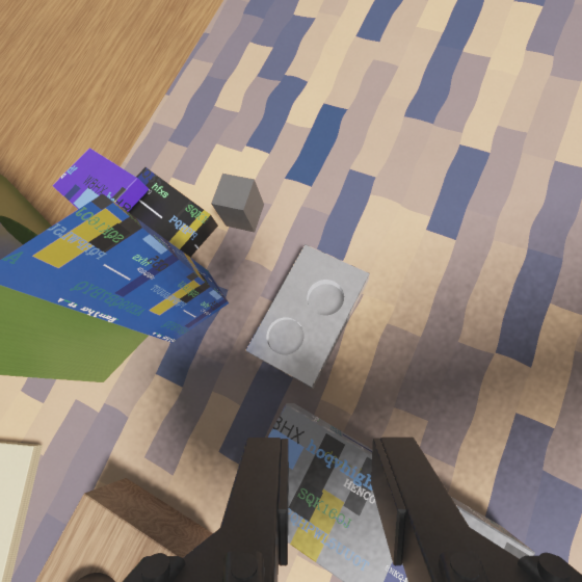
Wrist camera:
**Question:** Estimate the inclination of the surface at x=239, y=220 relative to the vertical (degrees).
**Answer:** 0

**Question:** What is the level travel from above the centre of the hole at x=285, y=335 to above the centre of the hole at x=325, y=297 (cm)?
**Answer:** 3.6

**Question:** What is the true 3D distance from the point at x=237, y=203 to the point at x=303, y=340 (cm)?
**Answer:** 10.2

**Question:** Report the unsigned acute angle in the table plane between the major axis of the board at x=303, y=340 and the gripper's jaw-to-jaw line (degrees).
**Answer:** 61

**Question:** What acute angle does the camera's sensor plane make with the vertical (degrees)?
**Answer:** 72

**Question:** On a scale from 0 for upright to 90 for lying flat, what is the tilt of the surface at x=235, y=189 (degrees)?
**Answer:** 90

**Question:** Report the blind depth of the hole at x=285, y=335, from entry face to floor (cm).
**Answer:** 0.6

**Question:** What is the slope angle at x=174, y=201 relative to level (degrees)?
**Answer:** 0

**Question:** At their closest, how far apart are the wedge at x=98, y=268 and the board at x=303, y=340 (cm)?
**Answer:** 3.2

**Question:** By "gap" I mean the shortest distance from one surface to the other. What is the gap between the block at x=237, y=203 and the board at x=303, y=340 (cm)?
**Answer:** 4.4

